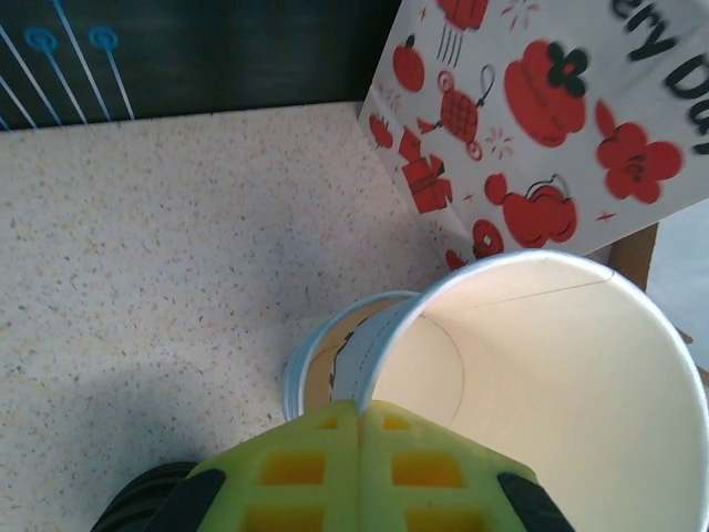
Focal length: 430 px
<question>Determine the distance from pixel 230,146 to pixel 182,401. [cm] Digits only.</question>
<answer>21.7</answer>
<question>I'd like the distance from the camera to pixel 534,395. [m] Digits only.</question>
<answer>0.144</answer>
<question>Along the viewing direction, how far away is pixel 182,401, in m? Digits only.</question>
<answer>0.313</answer>
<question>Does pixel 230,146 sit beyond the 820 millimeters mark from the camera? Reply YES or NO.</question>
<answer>NO.</answer>
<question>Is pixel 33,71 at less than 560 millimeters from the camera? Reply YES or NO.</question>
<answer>YES.</answer>
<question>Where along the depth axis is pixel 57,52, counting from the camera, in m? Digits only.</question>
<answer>0.290</answer>
